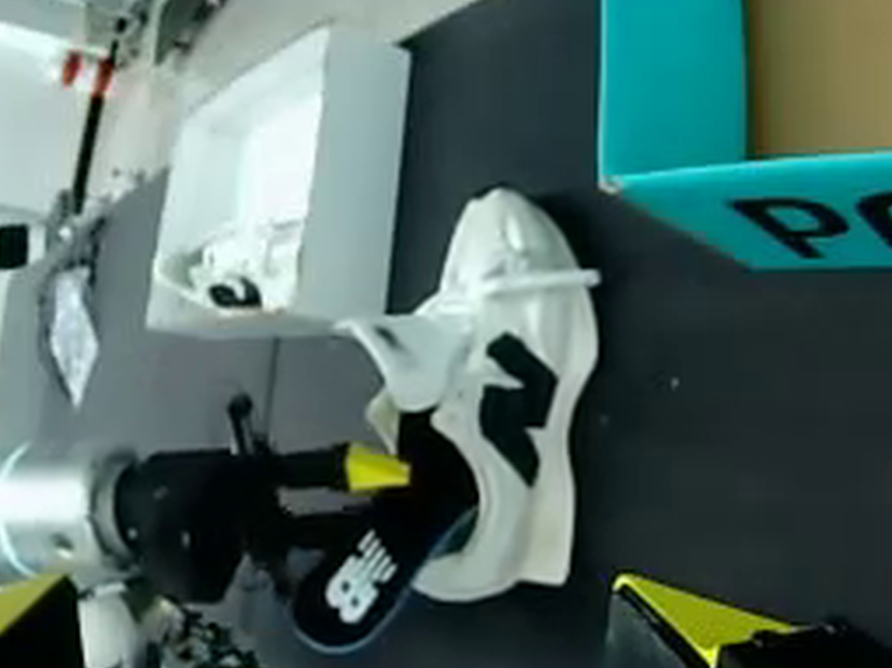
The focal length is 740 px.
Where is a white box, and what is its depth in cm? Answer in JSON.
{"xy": [253, 159], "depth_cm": 97.2}
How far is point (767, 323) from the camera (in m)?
0.383
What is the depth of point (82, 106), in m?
4.909
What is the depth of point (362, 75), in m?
0.686
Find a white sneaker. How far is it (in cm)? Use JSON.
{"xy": [494, 358], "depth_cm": 46.5}
